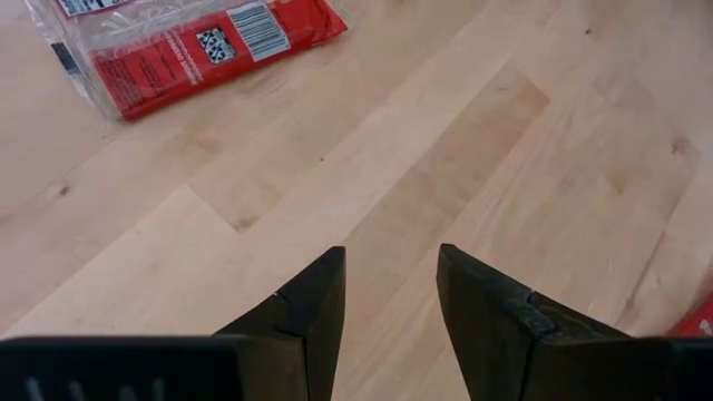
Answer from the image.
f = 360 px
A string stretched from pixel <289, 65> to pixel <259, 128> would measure 5.3 cm.
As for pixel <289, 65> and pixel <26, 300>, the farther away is pixel <289, 65>.
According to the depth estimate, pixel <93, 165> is 20.4 cm from the camera.
